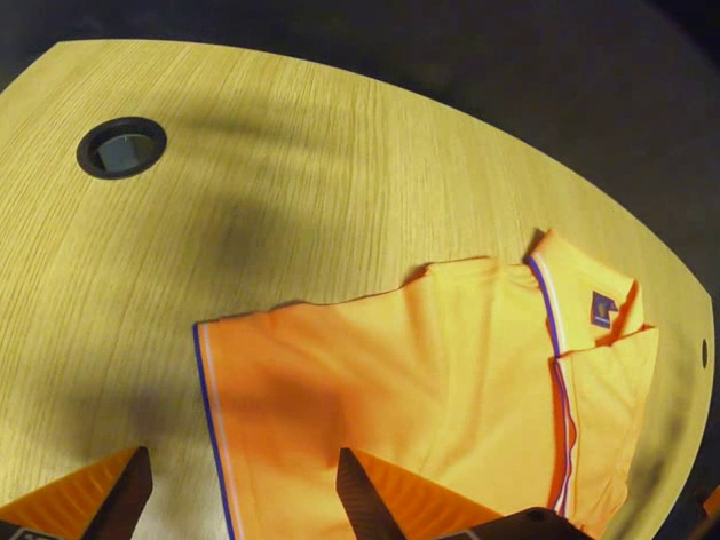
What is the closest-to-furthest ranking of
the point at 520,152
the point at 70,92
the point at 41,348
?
the point at 41,348
the point at 70,92
the point at 520,152

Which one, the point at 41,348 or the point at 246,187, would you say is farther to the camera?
the point at 246,187

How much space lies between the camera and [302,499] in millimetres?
145

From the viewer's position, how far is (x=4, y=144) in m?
0.14

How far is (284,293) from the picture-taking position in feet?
0.60

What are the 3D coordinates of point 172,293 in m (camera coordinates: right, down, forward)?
(-0.090, 0.012, 0.160)

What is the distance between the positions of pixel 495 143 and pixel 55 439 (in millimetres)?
386

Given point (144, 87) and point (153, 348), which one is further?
point (144, 87)

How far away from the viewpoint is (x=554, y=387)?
224mm

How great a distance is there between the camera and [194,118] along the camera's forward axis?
0.20m

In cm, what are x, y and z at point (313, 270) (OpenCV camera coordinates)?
(-2.4, 0.0, 19.1)

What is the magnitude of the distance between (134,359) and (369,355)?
11.8 cm

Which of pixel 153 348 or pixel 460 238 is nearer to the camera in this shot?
pixel 153 348

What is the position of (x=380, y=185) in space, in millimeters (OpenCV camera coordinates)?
(15, -59, 226)

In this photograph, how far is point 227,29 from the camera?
0.21 metres

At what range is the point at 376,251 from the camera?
0.21 meters

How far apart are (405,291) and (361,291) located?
0.086ft

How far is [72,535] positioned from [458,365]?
0.657 ft

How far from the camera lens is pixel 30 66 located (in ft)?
0.53

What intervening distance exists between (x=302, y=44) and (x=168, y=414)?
0.29 meters

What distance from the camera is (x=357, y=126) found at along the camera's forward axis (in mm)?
237

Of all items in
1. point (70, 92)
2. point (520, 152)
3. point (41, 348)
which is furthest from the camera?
point (520, 152)

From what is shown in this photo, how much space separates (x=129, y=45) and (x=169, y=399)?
0.30 metres
